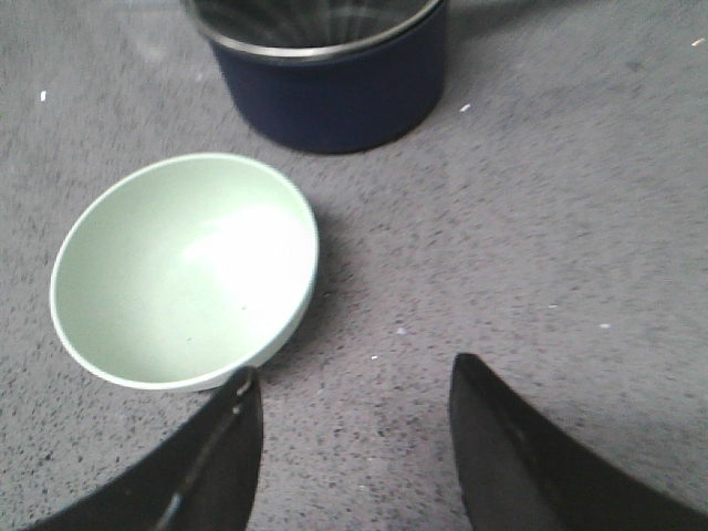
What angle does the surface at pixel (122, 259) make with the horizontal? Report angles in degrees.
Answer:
64
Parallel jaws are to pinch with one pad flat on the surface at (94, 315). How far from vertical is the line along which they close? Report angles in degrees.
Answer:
75
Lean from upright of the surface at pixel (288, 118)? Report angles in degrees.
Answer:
3
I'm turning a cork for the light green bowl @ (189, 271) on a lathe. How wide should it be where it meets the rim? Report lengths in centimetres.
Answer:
13.1
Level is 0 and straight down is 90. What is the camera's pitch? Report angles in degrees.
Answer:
60
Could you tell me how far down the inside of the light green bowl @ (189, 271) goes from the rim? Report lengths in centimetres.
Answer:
5.5
